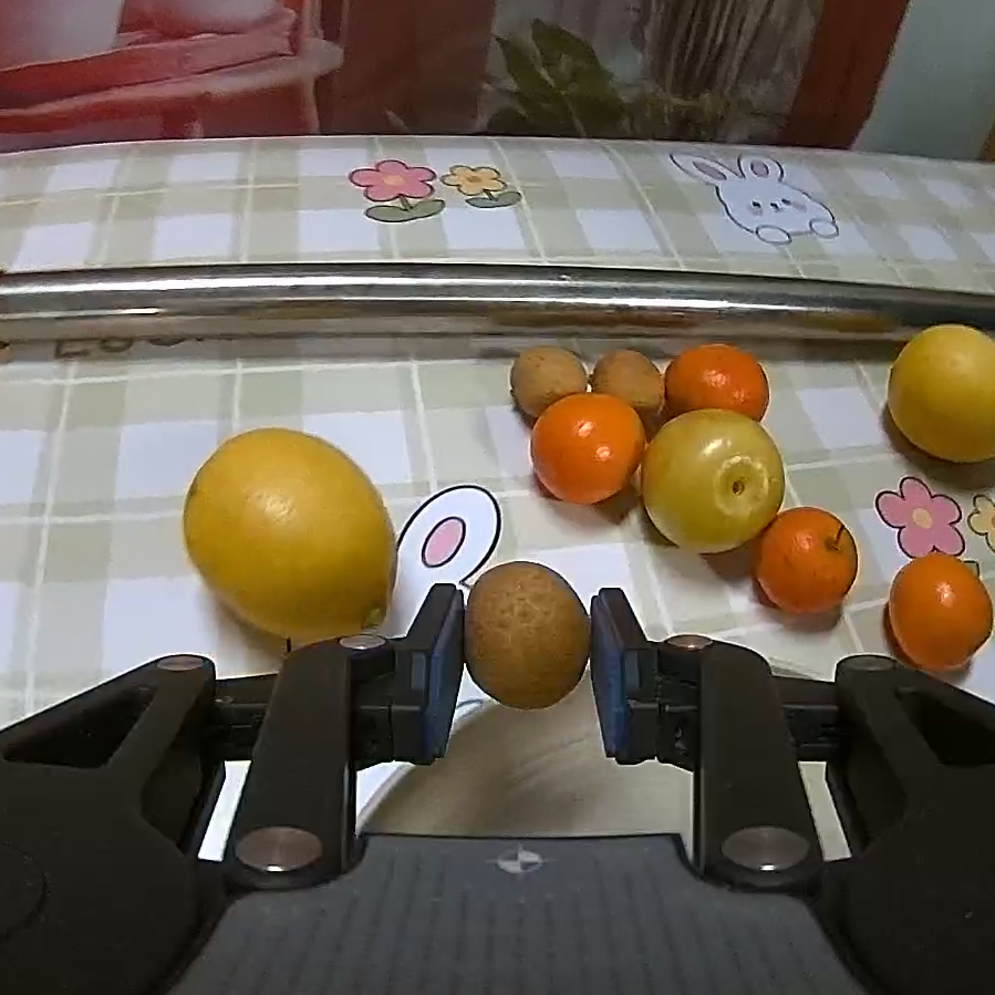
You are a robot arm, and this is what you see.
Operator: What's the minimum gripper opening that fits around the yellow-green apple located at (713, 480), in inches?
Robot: My estimate is 1.8 in.
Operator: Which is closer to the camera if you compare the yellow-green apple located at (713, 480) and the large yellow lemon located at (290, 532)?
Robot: I'd say the large yellow lemon.
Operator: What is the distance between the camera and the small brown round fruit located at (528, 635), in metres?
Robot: Roughly 0.134 m from the viewpoint.
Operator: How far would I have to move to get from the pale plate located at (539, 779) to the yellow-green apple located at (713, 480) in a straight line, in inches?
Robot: I'd say 3.9 in.
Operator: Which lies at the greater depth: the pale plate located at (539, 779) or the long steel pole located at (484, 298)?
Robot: The long steel pole sits farther back.
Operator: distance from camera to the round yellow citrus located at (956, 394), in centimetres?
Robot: The camera is 28.3 cm from the round yellow citrus located at (956, 394).
